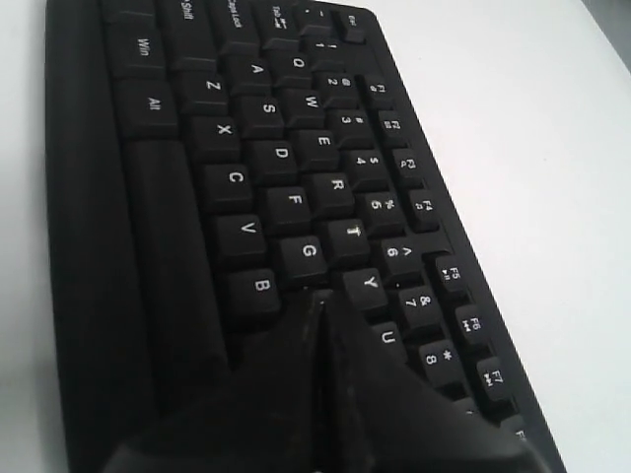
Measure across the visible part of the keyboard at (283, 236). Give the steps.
Actual span: about 14.6 cm
Endpoints: (49, 236), (465, 236)
Span in pixels = 465 - 49 = 416 px
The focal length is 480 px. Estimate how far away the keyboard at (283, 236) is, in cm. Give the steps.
Depth = focal length * actual span / span in pixels = 480 * 14.6 / 416 = 16.8 cm
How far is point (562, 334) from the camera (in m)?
0.227
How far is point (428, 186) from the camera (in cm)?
19.8
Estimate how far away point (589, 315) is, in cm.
24.1
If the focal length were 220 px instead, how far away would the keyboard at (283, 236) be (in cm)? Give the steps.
Depth = focal length * actual span / span in pixels = 220 * 14.6 / 416 = 7.7 cm
